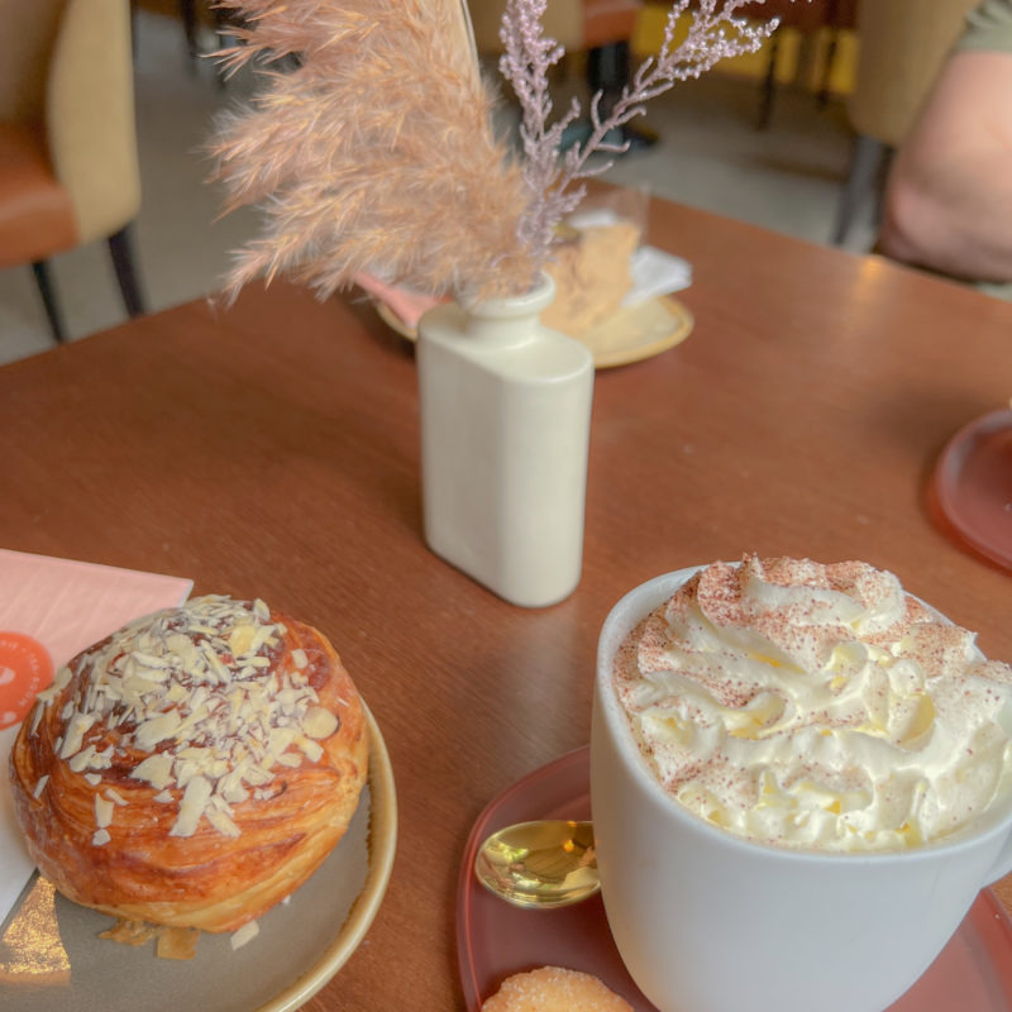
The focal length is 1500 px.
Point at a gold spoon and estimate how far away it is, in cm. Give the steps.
Location: (540, 863)
Opposite edges: (475, 865), (596, 862)
Apparent span = √((596 − 475)² + (865 − 862)²) = 121 px
Physical span ≈ 3.8 cm
Distance = focal length × physical span ÷ apparent span = 1500 × 3.8 ÷ 121 = 47.1 cm
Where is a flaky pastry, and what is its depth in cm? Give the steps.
Location: (192, 765)
Opposite edges: (30, 851), (349, 682)
Apparent span = √((349 − 30)² + (851 − 682)²) = 361 px
Physical span ≈ 10.6 cm
Distance = focal length × physical span ÷ apparent span = 1500 × 10.6 ÷ 361 = 44.0 cm
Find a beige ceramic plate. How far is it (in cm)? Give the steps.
Location: (612, 330)
Opposite edges: (387, 325), (691, 330)
Apparent span = √((691 − 387)² + (330 − 325)²) = 304 px
Physical span ≈ 14.9 cm
Distance = focal length × physical span ÷ apparent span = 1500 × 14.9 ÷ 304 = 73.5 cm
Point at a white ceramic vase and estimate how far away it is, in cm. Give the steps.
Location: (506, 444)
Opposite edges: (491, 300), (524, 606)
Apparent span = √((524 − 491)² + (606 − 300)²) = 308 px
Physical span ≈ 11.2 cm
Distance = focal length × physical span ÷ apparent span = 1500 × 11.2 ÷ 308 = 54.5 cm
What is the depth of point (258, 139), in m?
0.477
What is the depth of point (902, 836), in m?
0.387
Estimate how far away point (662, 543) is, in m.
0.598
